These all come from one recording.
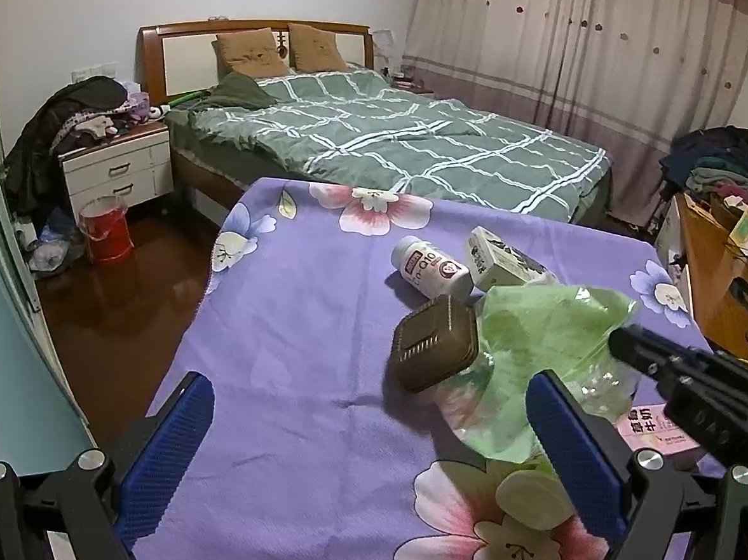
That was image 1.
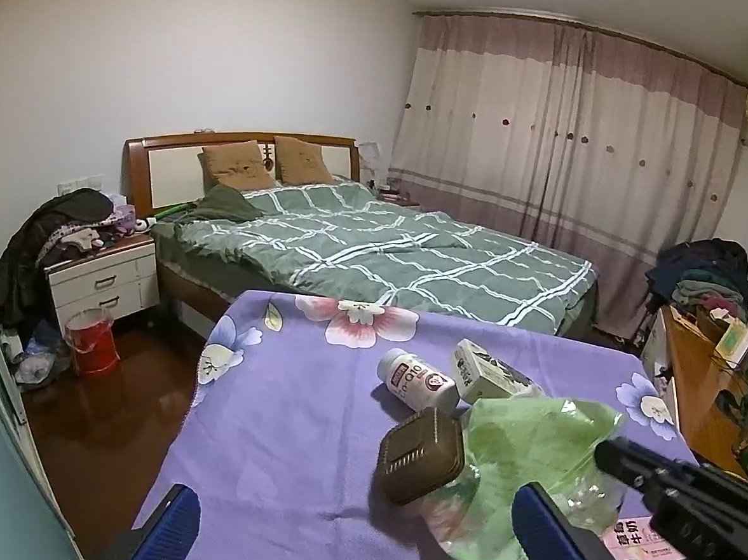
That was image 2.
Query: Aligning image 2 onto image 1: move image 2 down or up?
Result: up
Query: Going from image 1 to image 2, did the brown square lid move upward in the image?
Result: no
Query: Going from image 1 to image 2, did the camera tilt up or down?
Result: up
